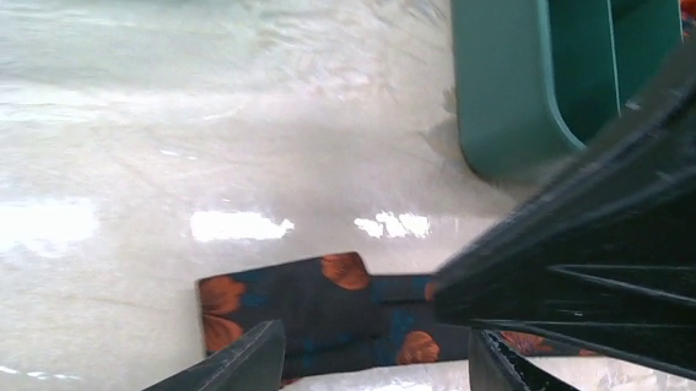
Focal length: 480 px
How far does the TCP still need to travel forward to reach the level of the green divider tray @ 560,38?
Estimated 19.5 centimeters.

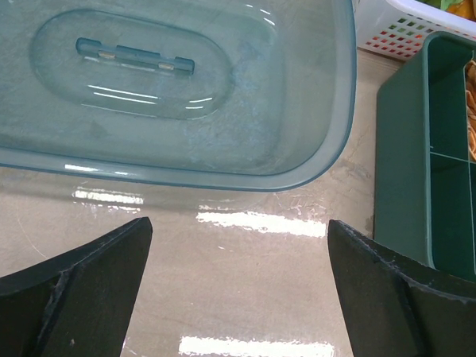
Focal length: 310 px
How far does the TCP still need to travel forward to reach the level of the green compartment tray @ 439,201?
Estimated 10.4 centimeters.

